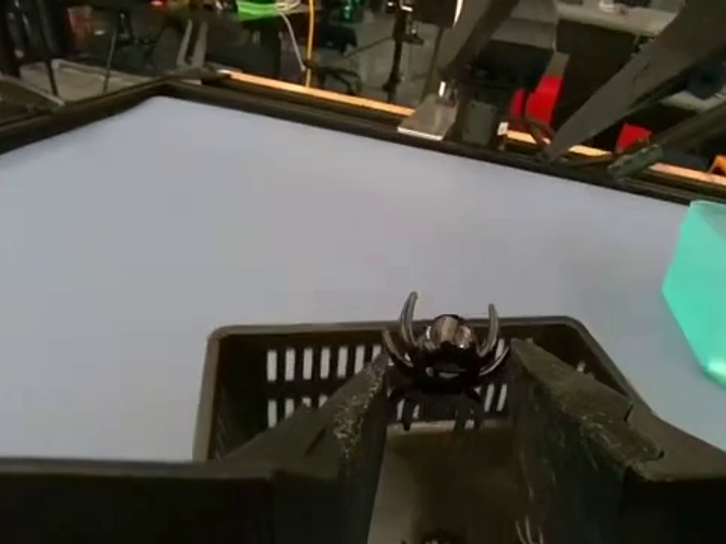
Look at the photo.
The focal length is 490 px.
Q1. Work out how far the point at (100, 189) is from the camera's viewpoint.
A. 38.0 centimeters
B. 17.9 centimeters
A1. A

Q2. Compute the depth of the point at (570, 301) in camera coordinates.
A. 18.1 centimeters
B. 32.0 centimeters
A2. B

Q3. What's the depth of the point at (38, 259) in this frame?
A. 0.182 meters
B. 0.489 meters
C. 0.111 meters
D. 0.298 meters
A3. D

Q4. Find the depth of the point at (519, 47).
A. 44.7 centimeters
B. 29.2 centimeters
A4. A

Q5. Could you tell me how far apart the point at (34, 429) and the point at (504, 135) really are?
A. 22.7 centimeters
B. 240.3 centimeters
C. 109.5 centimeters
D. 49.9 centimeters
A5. D

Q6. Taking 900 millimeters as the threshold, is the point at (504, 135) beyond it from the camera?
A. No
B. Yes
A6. A

